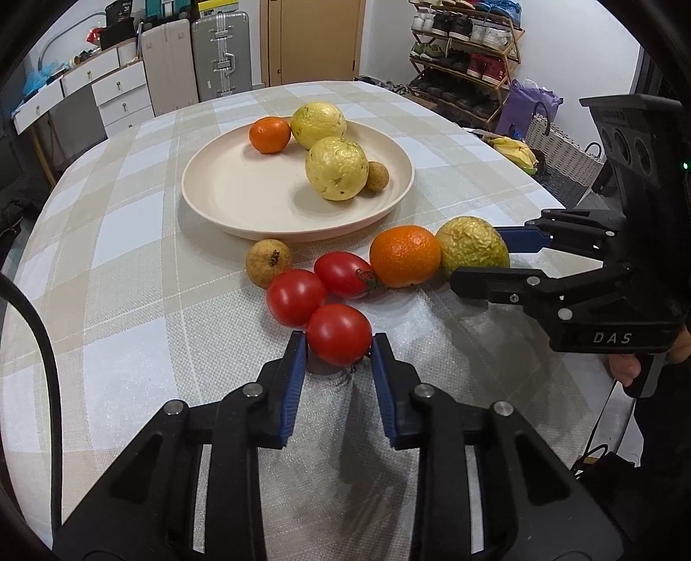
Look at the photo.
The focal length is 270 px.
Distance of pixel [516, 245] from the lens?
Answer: about 167 mm
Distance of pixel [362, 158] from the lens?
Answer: about 212 mm
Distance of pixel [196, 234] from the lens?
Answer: about 212 mm
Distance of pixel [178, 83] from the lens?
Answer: about 1307 mm
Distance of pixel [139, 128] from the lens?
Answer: about 395 mm
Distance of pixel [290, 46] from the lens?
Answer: about 2189 mm
